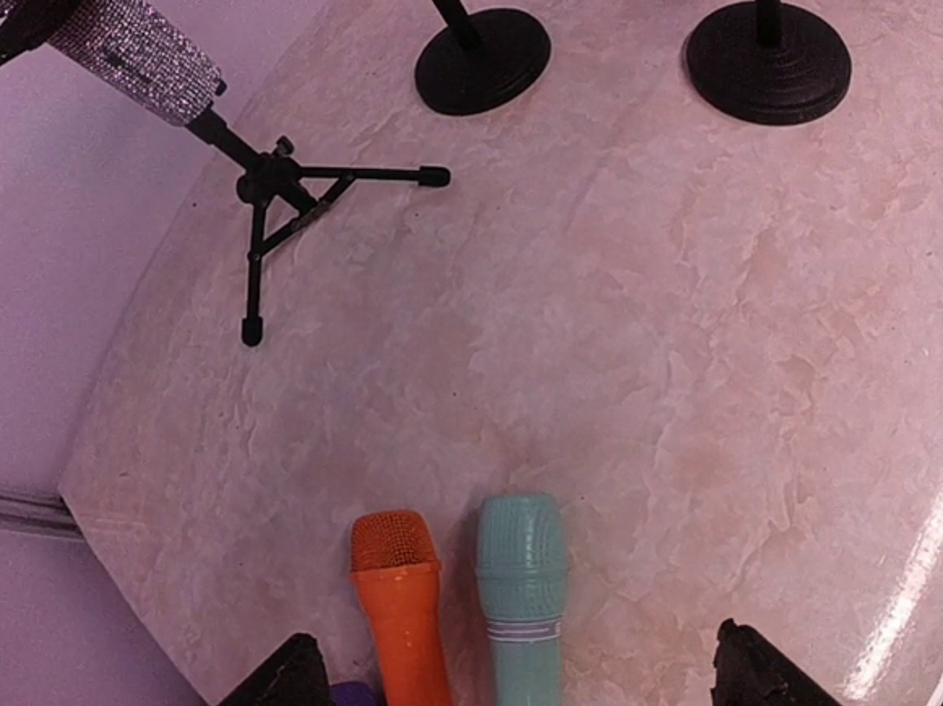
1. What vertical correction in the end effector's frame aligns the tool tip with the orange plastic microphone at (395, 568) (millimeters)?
Down: 116 mm.
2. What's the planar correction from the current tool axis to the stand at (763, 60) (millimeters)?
Right: 159 mm and up: 136 mm.
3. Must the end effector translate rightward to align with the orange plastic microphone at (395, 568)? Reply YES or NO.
NO.
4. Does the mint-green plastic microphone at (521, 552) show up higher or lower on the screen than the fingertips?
Higher.
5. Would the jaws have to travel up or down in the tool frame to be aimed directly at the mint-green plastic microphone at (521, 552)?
Down.
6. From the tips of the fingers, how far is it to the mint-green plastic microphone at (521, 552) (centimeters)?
16.6 cm.
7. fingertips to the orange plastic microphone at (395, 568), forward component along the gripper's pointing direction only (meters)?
0.139 m.
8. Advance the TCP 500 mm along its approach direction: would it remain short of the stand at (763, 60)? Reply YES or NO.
NO.
